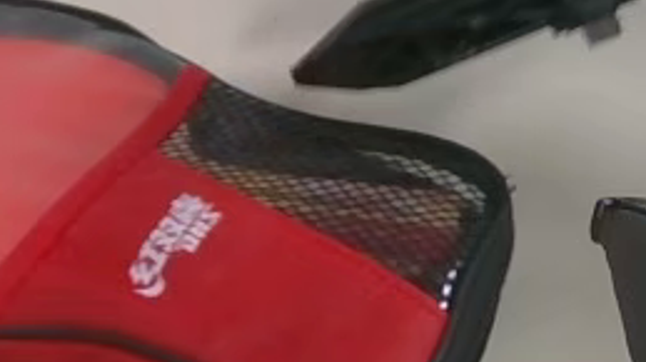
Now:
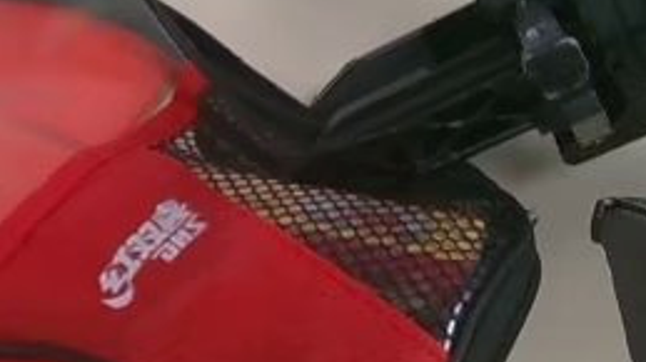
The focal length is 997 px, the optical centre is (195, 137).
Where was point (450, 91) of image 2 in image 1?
moved
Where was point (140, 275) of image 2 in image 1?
[168, 267]
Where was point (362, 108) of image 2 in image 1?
moved
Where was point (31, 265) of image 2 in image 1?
[66, 251]
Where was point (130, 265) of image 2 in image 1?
[157, 258]
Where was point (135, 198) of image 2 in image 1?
[154, 198]
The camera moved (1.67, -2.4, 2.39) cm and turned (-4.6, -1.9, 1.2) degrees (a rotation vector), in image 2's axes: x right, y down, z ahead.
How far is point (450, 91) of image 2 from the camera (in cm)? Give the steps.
Same point in image 1: it moved, so can't triangulate
Depth ≈ 25.8 cm
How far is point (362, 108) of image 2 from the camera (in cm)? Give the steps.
Same point in image 1: it moved, so can't triangulate
Depth ≈ 27.2 cm
